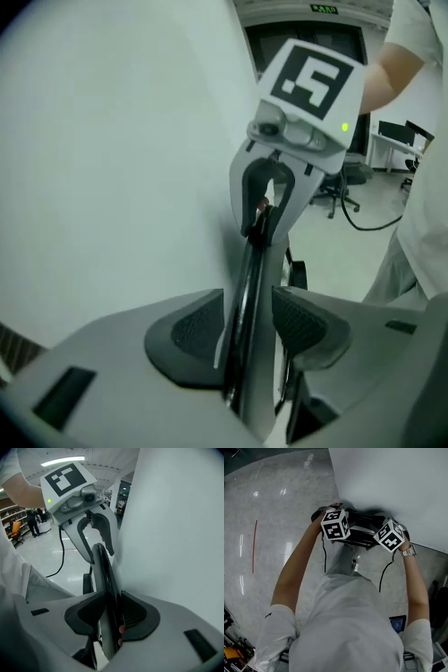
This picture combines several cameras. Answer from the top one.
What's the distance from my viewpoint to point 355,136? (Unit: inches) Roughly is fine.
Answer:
55 inches
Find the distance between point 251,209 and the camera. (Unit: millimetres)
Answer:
155 millimetres
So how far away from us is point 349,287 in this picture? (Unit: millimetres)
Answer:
707 millimetres
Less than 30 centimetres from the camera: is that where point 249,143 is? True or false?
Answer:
true
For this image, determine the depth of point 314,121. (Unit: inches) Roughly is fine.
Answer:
3 inches
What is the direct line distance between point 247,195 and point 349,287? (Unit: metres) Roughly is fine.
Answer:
1.21 metres
